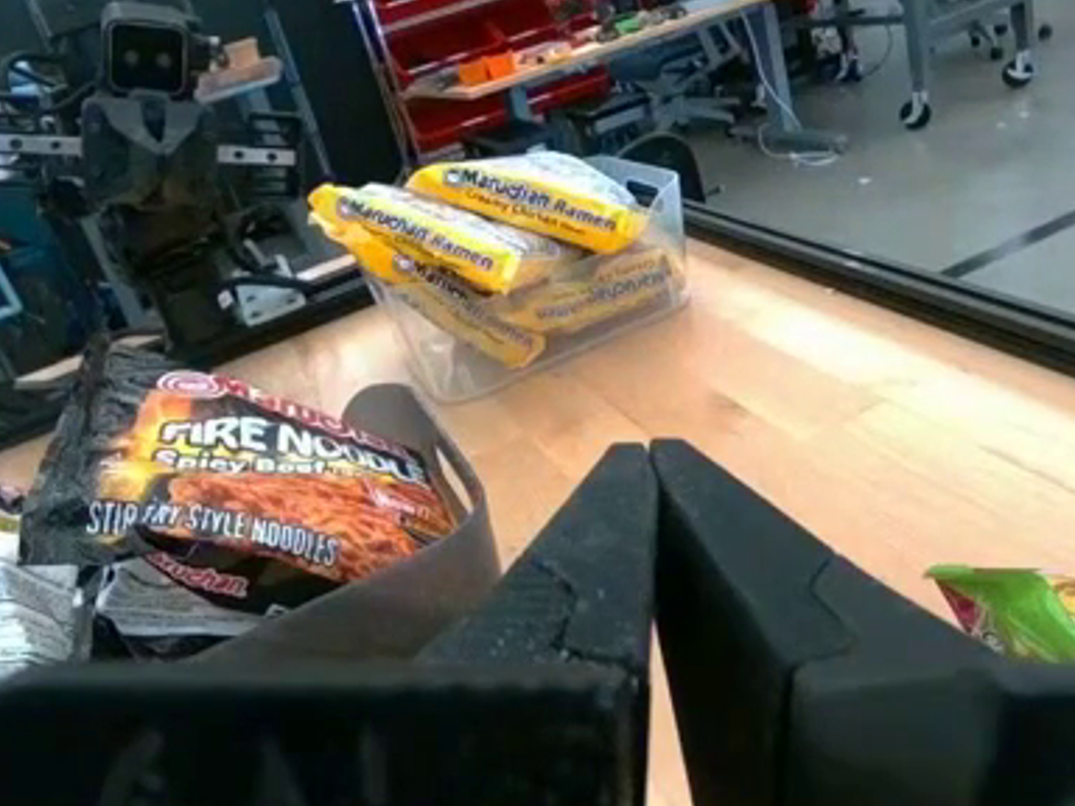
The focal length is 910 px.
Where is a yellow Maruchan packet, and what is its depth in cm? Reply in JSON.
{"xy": [538, 191], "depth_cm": 52.5}
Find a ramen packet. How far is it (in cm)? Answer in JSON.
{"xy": [1048, 619], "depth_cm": 15.7}
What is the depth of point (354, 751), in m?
0.035
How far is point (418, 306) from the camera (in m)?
0.515
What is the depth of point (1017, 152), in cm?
310.5
